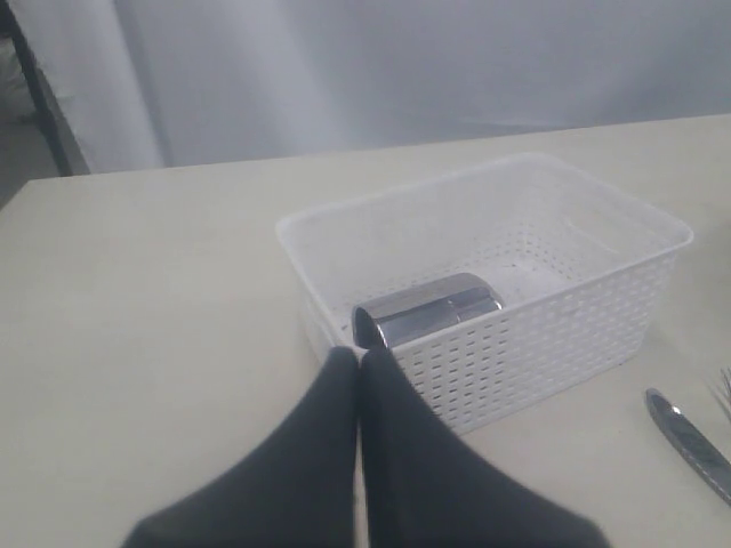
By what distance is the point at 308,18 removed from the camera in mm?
690

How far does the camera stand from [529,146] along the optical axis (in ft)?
2.163

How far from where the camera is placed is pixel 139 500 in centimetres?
30.5

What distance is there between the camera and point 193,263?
1.618 ft

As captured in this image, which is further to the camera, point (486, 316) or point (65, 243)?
point (65, 243)

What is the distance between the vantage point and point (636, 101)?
824 mm

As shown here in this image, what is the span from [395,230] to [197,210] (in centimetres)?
25.6

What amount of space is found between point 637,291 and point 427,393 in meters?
0.137

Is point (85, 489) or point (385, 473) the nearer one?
point (385, 473)

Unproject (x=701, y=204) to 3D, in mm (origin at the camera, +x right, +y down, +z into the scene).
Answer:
(314, -41, 526)

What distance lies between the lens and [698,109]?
2.736ft

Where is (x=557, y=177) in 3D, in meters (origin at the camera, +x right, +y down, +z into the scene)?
(0.144, -0.053, 0.418)

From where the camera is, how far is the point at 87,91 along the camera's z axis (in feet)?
2.272

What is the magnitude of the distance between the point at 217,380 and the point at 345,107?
0.484 metres

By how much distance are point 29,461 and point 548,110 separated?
0.747m

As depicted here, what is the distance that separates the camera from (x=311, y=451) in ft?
0.243

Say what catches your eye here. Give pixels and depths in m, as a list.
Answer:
- white basket (572, 332): 0.317 m
- steel cup (440, 306): 0.348 m

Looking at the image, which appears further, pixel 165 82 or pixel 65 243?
pixel 165 82
